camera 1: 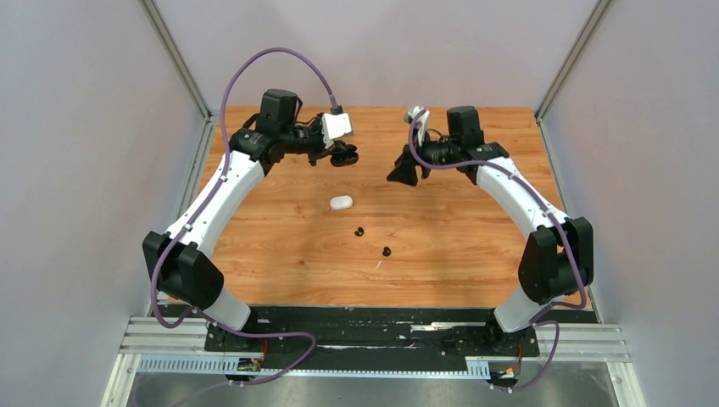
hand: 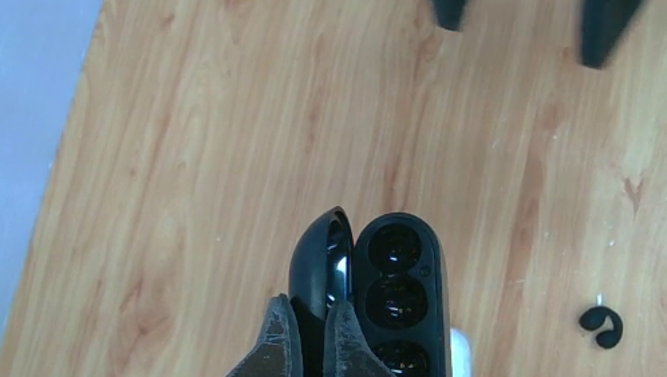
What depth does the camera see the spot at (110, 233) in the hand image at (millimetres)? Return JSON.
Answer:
{"value_mm": 514}
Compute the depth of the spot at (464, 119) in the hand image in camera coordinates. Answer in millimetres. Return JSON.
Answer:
{"value_mm": 436}
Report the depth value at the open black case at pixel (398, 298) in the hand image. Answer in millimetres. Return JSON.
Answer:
{"value_mm": 150}
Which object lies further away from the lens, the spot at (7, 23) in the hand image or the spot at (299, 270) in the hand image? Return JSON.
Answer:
{"value": "spot at (7, 23) in the hand image"}
